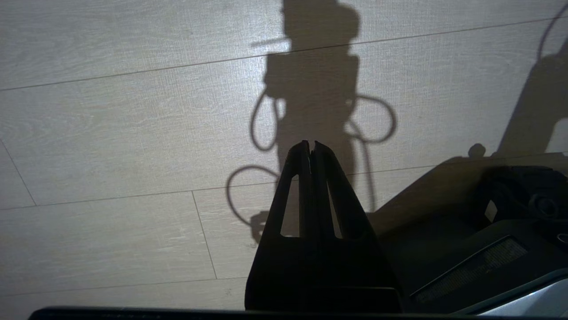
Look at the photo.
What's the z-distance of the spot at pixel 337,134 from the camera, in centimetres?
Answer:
Around 44.2 centimetres
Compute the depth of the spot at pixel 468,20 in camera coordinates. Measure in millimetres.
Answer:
Around 379 millimetres
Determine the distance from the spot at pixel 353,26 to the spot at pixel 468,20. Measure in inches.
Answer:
Around 6.0 inches
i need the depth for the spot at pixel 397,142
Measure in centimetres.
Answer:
Around 44.5 centimetres
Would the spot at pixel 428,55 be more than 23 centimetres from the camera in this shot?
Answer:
Yes
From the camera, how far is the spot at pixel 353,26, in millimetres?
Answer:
Around 385 millimetres
